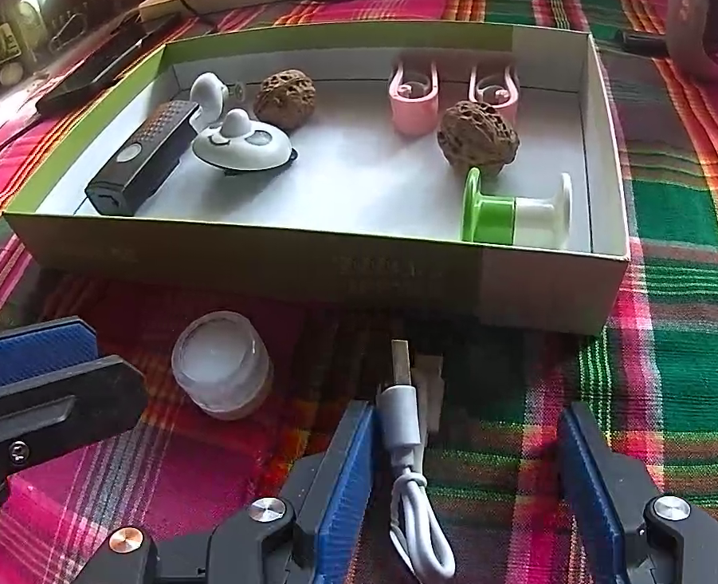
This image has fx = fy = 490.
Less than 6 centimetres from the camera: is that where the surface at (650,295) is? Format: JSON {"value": false}
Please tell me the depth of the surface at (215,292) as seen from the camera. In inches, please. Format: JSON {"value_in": 6.6}
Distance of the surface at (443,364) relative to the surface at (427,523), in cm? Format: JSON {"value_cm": 4.9}
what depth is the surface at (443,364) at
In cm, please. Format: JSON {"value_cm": 13.7}
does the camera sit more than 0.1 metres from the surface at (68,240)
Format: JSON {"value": true}
